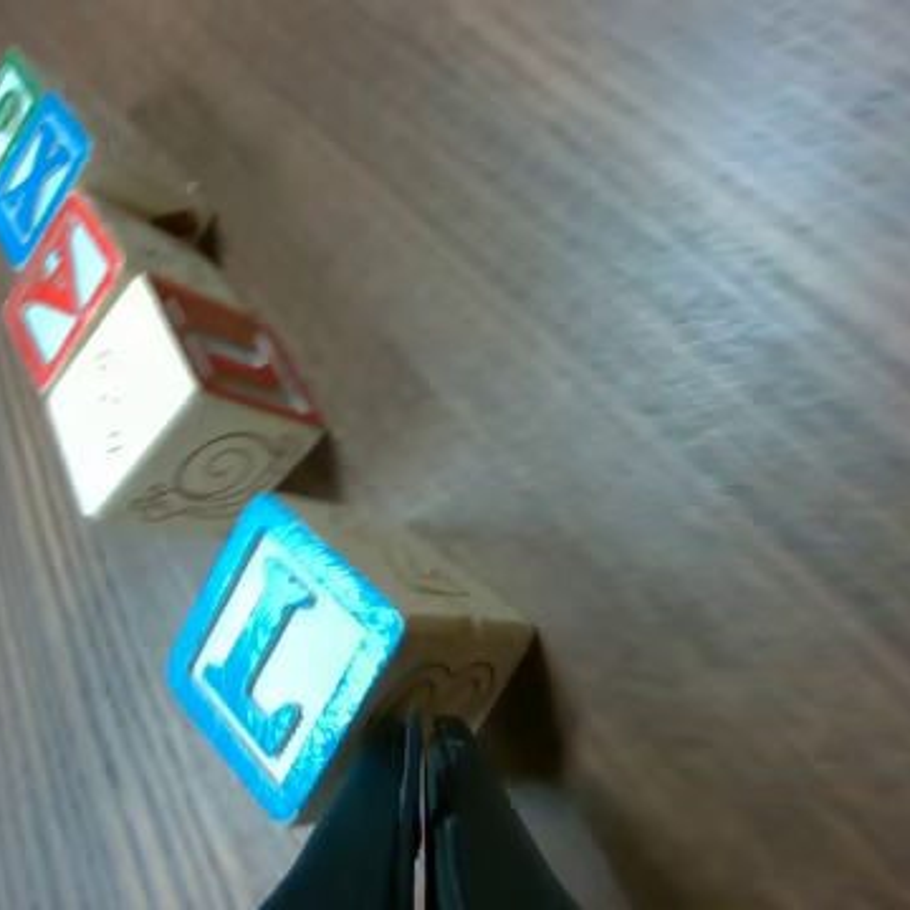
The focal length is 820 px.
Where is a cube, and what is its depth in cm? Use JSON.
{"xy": [185, 418], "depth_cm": 12.2}
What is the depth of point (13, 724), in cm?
18.3
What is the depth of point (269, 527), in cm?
10.3
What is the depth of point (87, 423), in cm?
13.3
